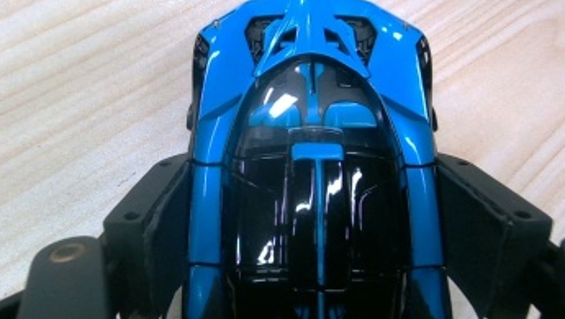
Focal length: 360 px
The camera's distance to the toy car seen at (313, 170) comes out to 0.076 metres.
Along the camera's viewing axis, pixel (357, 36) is 0.087 metres out.
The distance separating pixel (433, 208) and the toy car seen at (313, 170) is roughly 0.028 metres.
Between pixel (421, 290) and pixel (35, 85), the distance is 0.131 metres.
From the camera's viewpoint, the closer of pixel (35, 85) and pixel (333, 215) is pixel (333, 215).
